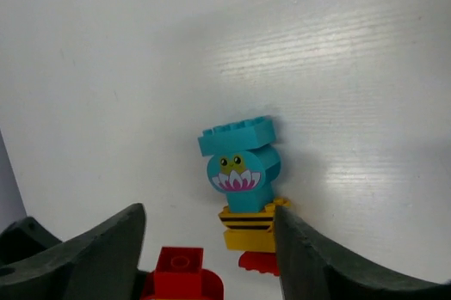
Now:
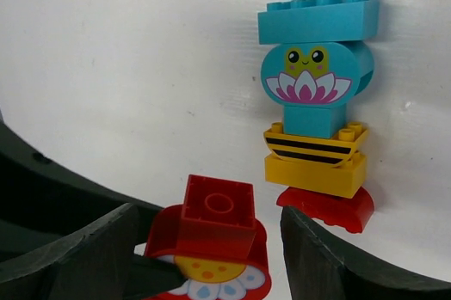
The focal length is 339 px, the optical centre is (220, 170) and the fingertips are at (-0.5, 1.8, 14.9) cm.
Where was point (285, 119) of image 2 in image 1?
[229, 203]
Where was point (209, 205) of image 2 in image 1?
[174, 263]
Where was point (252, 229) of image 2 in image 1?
[199, 274]
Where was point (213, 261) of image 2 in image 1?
out of view
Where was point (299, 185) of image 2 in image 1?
[249, 248]
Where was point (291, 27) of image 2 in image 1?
[218, 144]
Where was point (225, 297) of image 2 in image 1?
out of view
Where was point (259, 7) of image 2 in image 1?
[202, 130]
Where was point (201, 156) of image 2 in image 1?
[181, 238]
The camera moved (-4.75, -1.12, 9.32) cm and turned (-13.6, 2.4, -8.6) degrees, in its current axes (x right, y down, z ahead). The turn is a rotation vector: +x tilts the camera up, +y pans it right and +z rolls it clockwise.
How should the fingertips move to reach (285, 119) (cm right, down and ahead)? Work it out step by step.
Match in image 1: (229, 203)
Lens distortion: small
Corrected for the turn = (229, 203) rotated by (13.6, -2.4, 8.6) degrees = (216, 122)
Shift in x = 216 - 285 = -69 px
Pixels from centre = 216 - 220 = -4 px
Depth = (focal length * move right - pixels from centre * move ahead) / shift = (339 * (-4.75) - (-4) * 9.32) / (-69) = (-1610.25 - (-37.28)) / (-69) = -1572.97 / (-69) = 22.8 cm
Right of the camera = (x - centre x) * depth / focal length = (285 - 220) * 22.8 / 339 = 4.4 cm
Down from the camera = (y - centre y) * depth / focal length = (119 - 170) * 22.8 / 339 = -3.4 cm
From the fingertips = (right, down, depth) - fingertips = (4.4, -3.4, 22.8) - (-0.5, 1.8, 14.9) = (4.9, -5.2, 7.9) cm
Would the fingertips close on that exact spot? no
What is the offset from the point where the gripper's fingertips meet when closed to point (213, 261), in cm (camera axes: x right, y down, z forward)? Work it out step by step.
Match in image 1: out of view, so can't triangulate
Depth by eye ~ 15.0 cm
Right of the camera = (x - centre x) * depth / focal length = (213 - 220) * 15.0 / 339 = -0.3 cm
Down from the camera = (y - centre y) * depth / focal length = (261 - 170) * 15.0 / 339 = 4.0 cm
From the fingertips = (right, down, depth) - fingertips = (-0.3, 4.0, 15.0) - (-0.5, 1.8, 14.9) = (0.2, 2.2, 0.1) cm
Would the fingertips close on that exact spot? maybe
